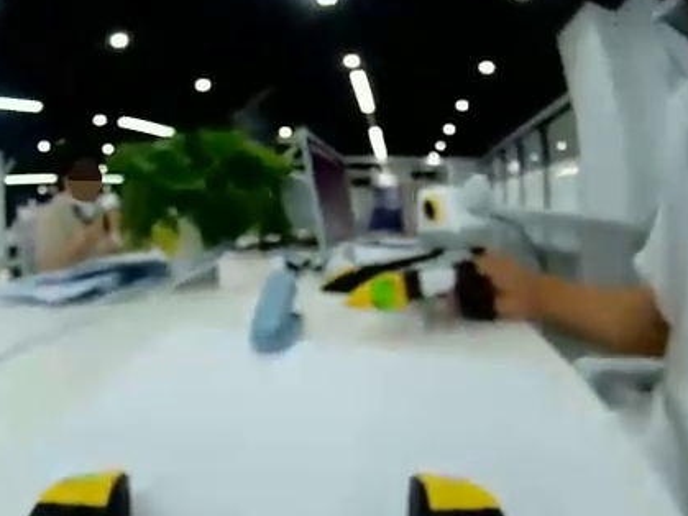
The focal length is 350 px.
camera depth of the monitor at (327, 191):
677 mm.
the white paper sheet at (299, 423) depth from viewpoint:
158 mm.
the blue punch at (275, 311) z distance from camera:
230 mm.
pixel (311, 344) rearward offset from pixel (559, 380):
69 mm.
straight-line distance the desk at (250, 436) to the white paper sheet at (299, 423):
26 mm.
